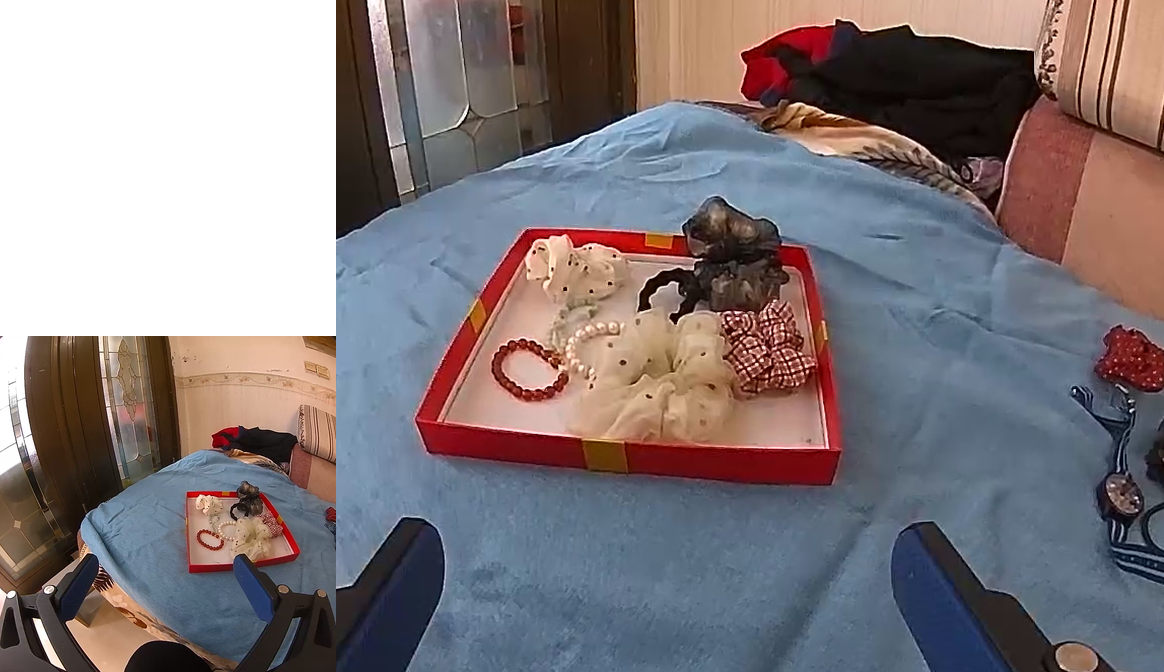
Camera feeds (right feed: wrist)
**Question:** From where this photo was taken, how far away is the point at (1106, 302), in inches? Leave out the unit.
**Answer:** 25.1

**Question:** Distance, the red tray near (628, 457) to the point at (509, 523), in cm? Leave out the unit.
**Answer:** 8.1

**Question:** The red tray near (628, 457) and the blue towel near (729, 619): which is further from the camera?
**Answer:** red tray

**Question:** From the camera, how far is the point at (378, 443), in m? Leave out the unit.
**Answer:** 0.364

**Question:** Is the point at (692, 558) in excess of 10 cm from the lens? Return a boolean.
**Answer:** True

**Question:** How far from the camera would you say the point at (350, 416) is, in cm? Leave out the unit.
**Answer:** 38.1

